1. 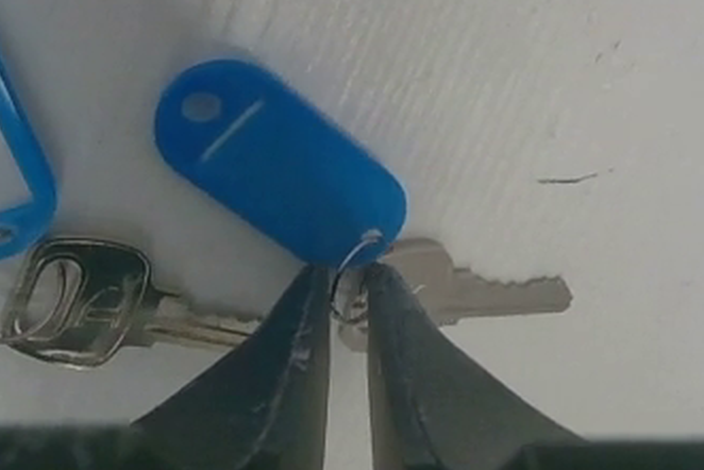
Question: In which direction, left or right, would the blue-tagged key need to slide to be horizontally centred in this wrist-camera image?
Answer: right

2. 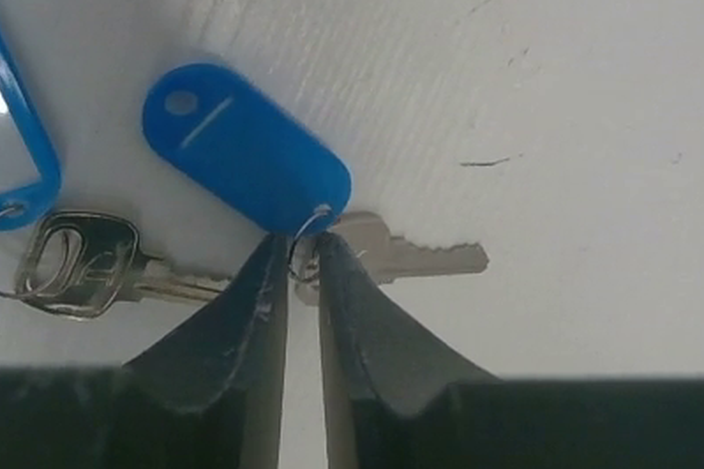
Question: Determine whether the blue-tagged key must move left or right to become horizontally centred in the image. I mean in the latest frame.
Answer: right

